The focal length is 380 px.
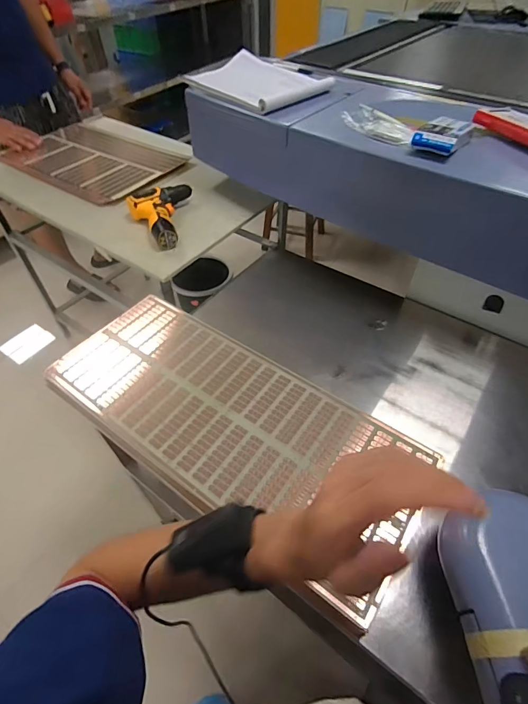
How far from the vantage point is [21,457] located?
6.009ft

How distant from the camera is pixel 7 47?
1.106 m

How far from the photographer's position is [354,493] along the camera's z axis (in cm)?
22.5

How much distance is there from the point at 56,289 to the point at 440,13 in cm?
189.3

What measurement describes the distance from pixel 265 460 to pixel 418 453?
0.225m

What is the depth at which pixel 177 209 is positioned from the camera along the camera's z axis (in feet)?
3.082

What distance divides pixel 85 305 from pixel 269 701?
58.45 inches

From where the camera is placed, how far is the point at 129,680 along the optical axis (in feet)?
0.925

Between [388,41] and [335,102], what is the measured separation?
0.609 metres

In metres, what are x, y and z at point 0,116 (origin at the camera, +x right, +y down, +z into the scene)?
(-0.796, -0.710, 1.135)

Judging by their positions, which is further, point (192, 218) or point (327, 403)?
point (192, 218)

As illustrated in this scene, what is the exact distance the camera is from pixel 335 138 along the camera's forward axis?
71.5 cm

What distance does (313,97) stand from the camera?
793mm

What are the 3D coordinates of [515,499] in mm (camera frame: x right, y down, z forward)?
(306, 180, 458)

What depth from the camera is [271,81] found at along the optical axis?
0.891m

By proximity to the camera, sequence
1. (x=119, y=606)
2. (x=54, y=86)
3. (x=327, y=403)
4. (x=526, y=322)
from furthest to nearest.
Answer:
(x=54, y=86) → (x=526, y=322) → (x=327, y=403) → (x=119, y=606)

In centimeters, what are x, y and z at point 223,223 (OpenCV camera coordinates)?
(-9.8, -31.1, 90.9)

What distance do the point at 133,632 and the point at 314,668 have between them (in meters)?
0.777

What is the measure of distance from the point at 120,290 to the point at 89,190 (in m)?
0.816

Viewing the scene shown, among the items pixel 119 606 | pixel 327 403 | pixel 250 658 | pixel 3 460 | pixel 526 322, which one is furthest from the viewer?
pixel 3 460

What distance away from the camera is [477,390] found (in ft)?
2.151

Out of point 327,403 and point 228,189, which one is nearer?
point 327,403

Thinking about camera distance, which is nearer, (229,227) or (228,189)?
(229,227)
